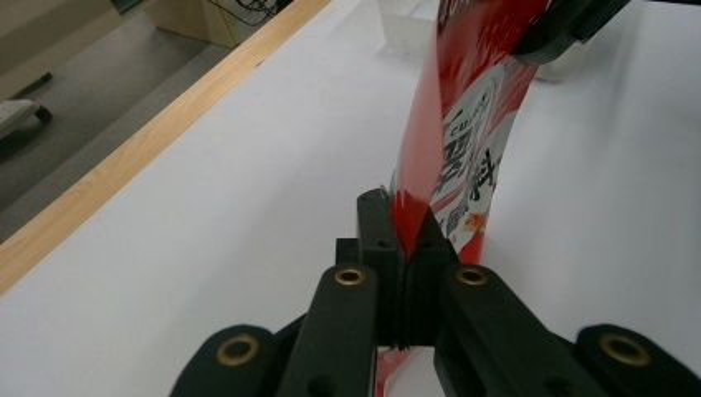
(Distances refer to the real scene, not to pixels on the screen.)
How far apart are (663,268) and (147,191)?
43.7 centimetres

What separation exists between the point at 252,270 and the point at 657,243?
11.90 inches

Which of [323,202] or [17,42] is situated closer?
[323,202]

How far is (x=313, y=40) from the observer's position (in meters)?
0.471

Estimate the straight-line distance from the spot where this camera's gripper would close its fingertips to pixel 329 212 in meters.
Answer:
0.200

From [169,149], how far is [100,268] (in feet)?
0.457

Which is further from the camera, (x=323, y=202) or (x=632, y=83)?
(x=632, y=83)

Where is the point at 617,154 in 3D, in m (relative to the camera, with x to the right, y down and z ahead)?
(0.227, -0.038, 0.304)

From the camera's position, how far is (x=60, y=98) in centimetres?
158.4

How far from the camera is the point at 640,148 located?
304mm

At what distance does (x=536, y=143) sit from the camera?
323 millimetres

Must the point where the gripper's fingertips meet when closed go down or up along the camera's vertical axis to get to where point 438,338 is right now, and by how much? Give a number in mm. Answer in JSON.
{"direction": "down", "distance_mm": 23}

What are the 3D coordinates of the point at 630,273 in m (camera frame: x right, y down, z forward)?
(0.192, 0.052, 0.245)

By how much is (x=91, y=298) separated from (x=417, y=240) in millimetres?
321

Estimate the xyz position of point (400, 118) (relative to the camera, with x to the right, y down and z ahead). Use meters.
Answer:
(0.051, -0.082, 0.366)

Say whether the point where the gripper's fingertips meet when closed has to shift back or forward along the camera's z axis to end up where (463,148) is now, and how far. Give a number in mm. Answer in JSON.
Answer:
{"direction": "forward", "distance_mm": 23}

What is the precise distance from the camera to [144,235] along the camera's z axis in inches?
12.86

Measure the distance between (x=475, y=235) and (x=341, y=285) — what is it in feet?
0.524

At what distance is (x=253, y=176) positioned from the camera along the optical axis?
34.8 centimetres

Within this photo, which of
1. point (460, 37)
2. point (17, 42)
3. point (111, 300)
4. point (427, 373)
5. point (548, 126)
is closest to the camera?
point (460, 37)

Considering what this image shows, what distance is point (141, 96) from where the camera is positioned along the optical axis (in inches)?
59.48

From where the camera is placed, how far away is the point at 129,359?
26.3 cm

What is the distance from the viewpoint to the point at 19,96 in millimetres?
1620

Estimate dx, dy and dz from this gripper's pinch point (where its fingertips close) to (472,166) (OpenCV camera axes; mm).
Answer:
(43, -22, 43)

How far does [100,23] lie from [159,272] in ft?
4.146

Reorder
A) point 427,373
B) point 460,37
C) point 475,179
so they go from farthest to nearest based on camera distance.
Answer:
point 427,373, point 475,179, point 460,37

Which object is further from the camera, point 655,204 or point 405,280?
point 655,204
